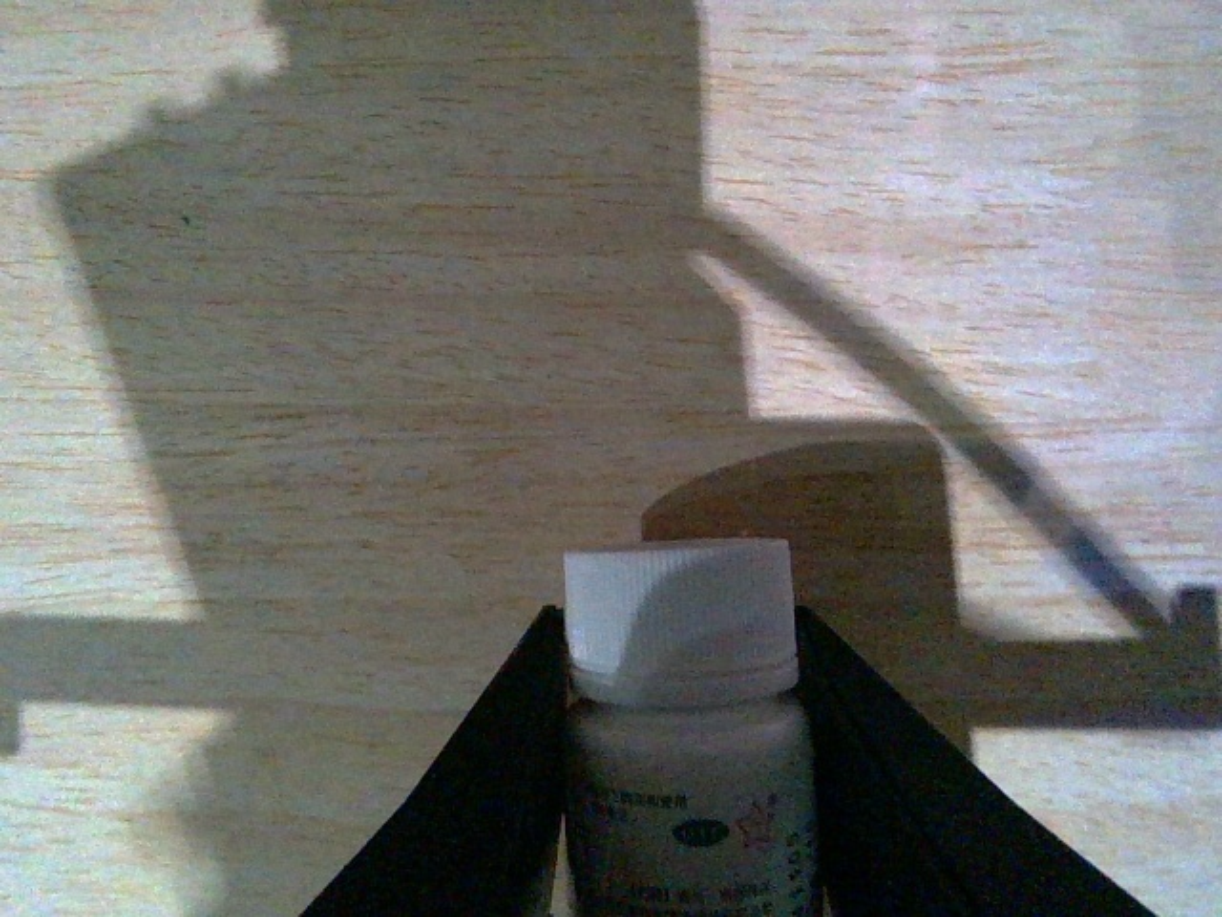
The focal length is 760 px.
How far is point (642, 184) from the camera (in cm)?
10.7
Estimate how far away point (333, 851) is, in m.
0.103
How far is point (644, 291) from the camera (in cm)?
10.6
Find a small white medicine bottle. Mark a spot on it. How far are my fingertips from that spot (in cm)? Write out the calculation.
Where the fingertips would meet: at (671, 638), depth ≈ 10.0 cm
Small white medicine bottle: at (690, 763), depth ≈ 7.6 cm
Forward = object depth − fingertip depth = 7.6 − 10.0 = -2.4 cm
Right of the fingertips ≈ 0.0 cm
Down from the fingertips ≈ 0.7 cm
Total distance = √(forward² + right² + down²) = √((-2.4)² + 0.0² + 0.7²) = 2.5 cm
